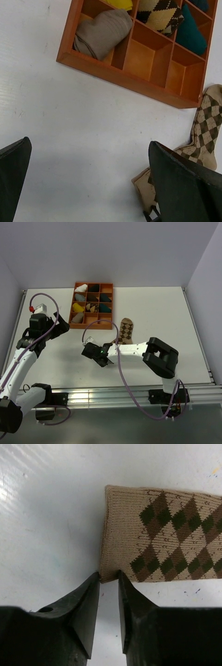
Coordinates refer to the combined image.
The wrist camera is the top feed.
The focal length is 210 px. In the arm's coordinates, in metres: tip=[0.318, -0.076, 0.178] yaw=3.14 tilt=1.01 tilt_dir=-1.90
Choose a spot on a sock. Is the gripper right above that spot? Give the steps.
Sock: at (207, 123)
Where the gripper would land: (40, 136)
Gap right in the image: about 0.346 m
Gap up in the image: about 0.027 m
Image right, in the arm's axes = (cos(yaw), sin(yaw)) = (cos(3.14), sin(3.14)) = (-1.000, 0.002)
Image up, in the arm's axes = (-sin(yaw), cos(yaw)) = (-0.002, -1.000)
Move = gap right * image right + gap up * image up = 0.346 * (-1.000, 0.002) + 0.027 * (-0.002, -1.000) = (-0.346, -0.026) m
Goal = tip + move = (0.318, -0.076) + (-0.346, -0.026) = (-0.028, -0.102) m
Length of the move = sqrt((-0.346)^2 + (-0.026)^2) = 0.347 m
Lined up (within 0.02 m)? 0.347 >= 0.02, so no
